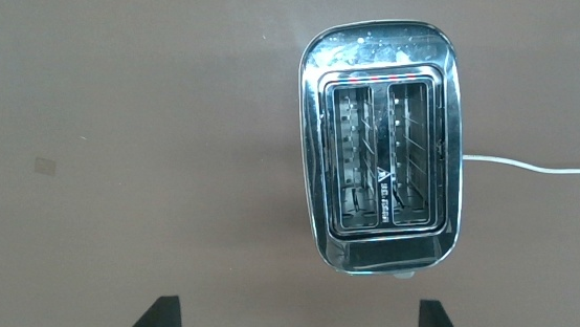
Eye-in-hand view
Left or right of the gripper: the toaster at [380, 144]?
In this image, the toaster at [380, 144] sits on the gripper's right.

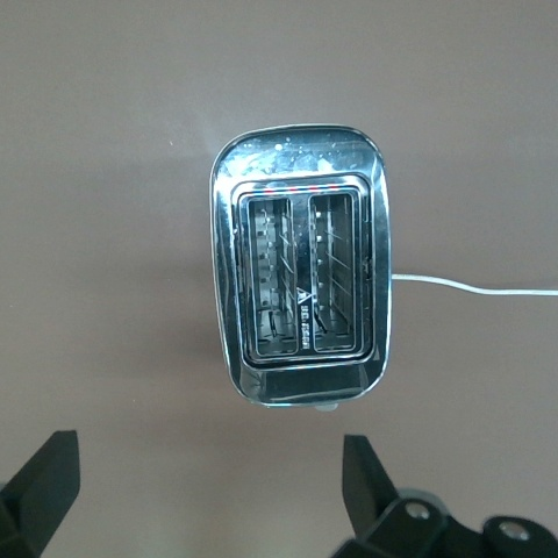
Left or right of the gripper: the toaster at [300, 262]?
In this image, the toaster at [300, 262] sits on the gripper's right.

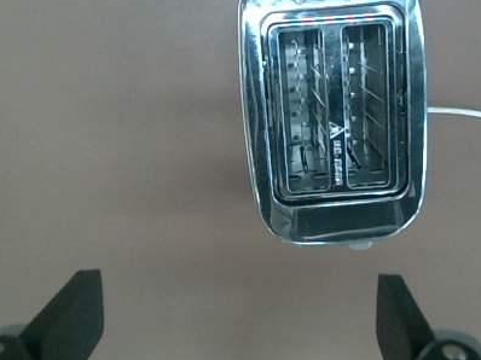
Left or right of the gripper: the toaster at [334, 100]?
In this image, the toaster at [334, 100] sits on the gripper's right.

